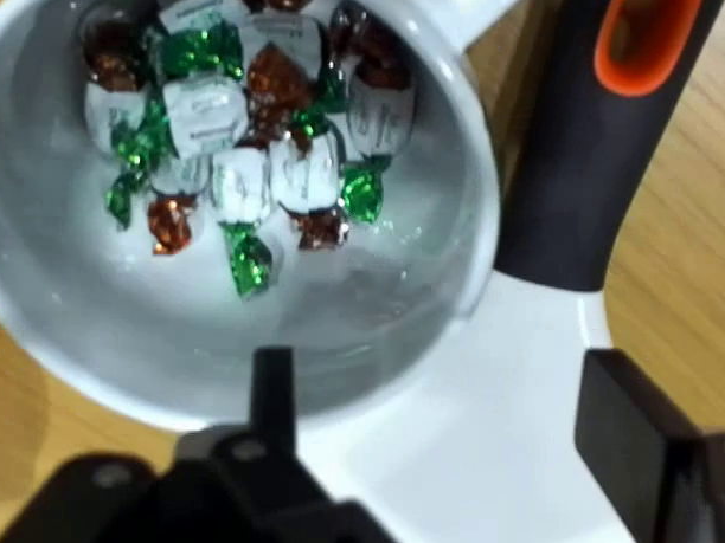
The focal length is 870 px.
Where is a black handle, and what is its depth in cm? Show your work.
Pixel: (596, 136)
Endpoints: (542, 64), (673, 110)
Size in the image = sqrt((673 - 542)^2 + (110 - 64)^2) = 139 px
True size ≈ 3.5 cm
Depth = focal length * true size / size in the image = 870 * 3.5 / 139 = 21.9 cm
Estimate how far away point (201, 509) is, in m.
0.118
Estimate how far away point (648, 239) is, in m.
0.266
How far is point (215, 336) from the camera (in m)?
0.239
